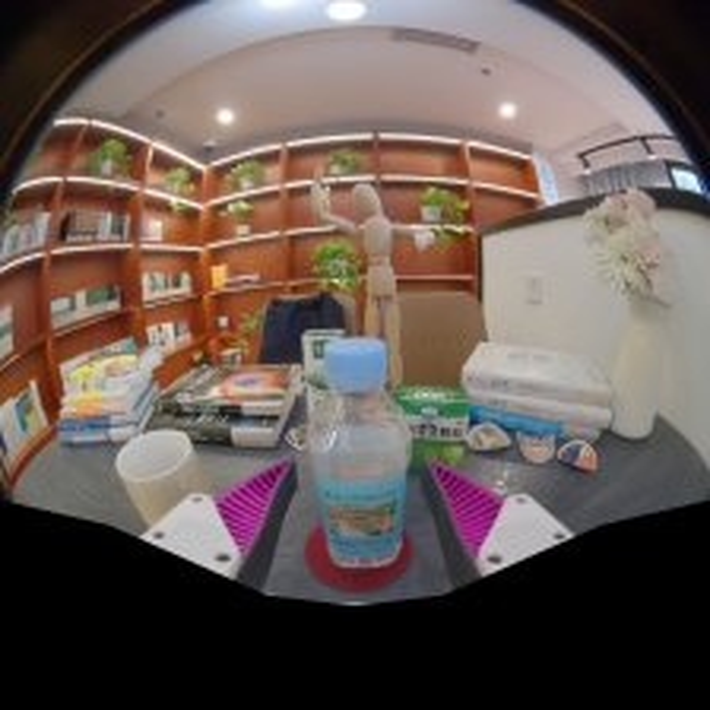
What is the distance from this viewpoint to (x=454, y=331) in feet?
3.084

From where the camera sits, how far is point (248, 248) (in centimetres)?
221.5

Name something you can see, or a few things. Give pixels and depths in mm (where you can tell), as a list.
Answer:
- red coaster [356,581]: 150 mm
- wooden mannequin [375,248]: 317 mm
- white cup [156,477]
- grey worktop [90,486]
- capped bottle [359,464]: 128 mm

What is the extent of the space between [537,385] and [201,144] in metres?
2.861

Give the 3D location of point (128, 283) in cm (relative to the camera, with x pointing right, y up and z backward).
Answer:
(-150.2, 45.9, -129.4)

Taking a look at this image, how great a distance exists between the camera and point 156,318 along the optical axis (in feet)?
5.761

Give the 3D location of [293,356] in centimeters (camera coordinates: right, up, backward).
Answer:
(-22.6, -1.1, -96.7)

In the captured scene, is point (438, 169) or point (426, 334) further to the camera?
point (438, 169)

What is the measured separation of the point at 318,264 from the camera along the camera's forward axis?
2.077m

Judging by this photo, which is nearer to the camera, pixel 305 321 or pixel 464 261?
pixel 305 321

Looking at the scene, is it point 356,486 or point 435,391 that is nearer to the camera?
point 356,486

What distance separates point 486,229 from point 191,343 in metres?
2.251

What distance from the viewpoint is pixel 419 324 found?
93.2cm

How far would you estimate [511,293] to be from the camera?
0.920 meters

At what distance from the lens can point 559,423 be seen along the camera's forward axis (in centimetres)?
28.2

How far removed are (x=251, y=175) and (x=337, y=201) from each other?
789 mm

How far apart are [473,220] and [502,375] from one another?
2.153 m

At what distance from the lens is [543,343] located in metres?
0.725
